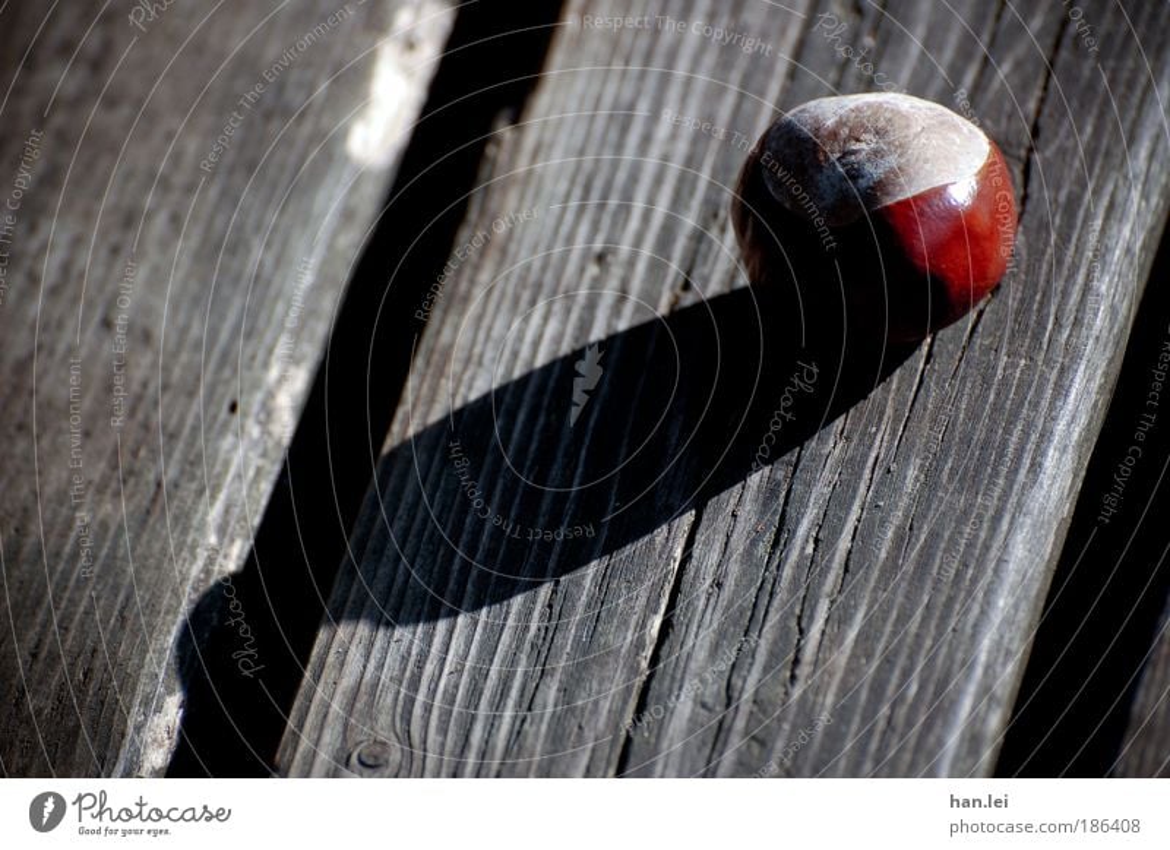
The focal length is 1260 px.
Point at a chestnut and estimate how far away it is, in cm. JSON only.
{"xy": [878, 209], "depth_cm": 13.8}
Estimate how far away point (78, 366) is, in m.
0.168
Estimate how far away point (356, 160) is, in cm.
17.3
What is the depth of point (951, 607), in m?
0.148
